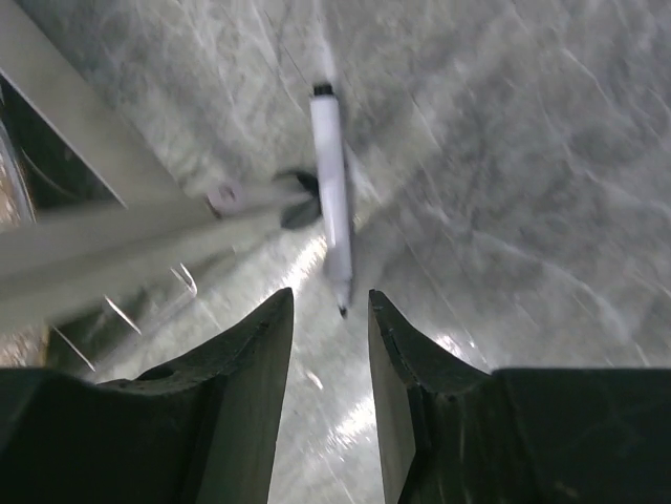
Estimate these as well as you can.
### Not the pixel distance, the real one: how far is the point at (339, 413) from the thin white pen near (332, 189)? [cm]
10.0 cm.

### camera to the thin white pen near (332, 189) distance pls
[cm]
15.3 cm.

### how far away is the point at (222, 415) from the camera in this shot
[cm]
7.1 cm.

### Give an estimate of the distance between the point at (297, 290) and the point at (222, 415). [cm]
10.4 cm.

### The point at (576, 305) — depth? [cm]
14.5 cm.

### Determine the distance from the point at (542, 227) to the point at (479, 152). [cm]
3.4 cm.

